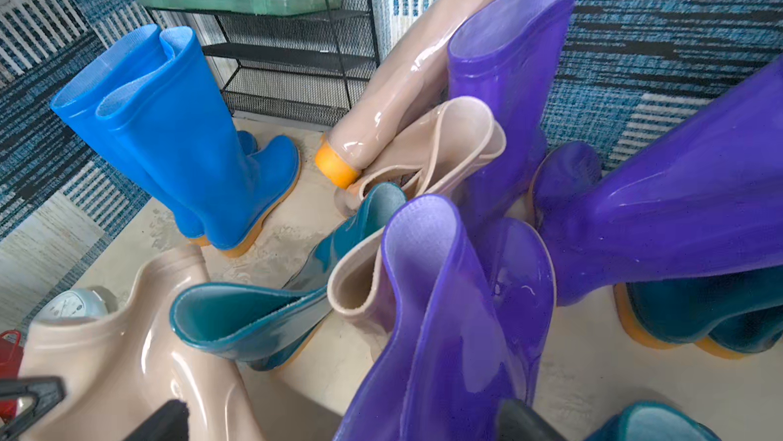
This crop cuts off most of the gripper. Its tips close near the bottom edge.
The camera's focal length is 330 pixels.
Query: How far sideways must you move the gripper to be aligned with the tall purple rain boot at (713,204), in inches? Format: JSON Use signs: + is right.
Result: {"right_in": 10.1}
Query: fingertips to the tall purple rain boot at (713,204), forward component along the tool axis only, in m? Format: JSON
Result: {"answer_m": 0.155}
